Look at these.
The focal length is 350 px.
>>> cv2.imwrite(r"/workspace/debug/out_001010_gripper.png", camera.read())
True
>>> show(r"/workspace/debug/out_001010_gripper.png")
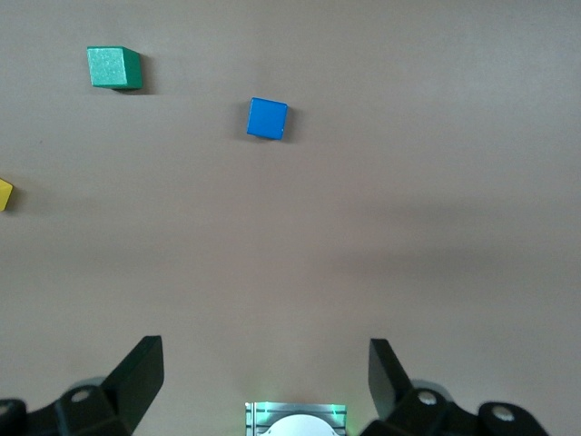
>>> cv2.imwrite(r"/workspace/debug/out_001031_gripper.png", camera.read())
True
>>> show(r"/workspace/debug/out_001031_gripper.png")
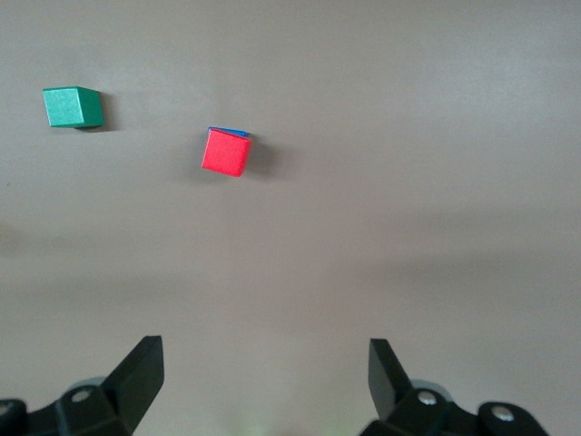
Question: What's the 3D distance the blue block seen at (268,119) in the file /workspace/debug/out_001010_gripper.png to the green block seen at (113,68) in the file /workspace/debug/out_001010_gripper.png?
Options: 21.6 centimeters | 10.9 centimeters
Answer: 21.6 centimeters

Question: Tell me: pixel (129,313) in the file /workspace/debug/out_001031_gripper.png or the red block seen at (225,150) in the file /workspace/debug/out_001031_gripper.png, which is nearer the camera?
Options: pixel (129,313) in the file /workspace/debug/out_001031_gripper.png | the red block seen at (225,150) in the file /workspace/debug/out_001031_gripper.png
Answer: the red block seen at (225,150) in the file /workspace/debug/out_001031_gripper.png

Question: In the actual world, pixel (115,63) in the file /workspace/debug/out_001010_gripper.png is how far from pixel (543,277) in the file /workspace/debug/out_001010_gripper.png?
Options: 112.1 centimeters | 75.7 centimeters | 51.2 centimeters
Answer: 75.7 centimeters

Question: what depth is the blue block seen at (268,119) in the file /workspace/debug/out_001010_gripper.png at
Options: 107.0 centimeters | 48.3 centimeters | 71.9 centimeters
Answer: 48.3 centimeters

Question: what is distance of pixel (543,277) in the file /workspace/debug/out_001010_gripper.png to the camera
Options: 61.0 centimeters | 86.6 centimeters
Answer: 61.0 centimeters

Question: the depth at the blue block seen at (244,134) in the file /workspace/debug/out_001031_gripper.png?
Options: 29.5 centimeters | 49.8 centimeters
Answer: 49.8 centimeters

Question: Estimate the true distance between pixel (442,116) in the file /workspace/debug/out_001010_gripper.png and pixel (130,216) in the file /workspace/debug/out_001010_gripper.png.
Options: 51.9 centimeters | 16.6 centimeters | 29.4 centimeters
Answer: 51.9 centimeters

